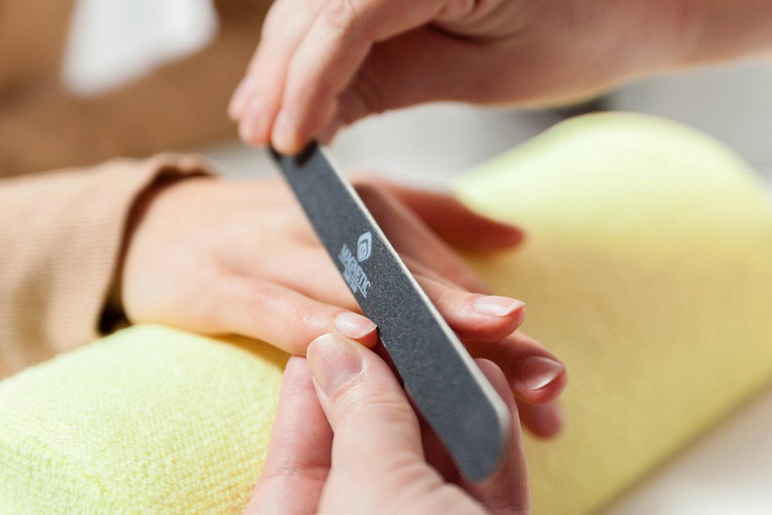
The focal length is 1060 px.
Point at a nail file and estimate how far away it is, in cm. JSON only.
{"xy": [403, 317], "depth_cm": 39.1}
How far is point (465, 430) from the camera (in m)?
0.356
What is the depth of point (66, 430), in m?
0.410
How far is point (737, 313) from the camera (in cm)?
53.7
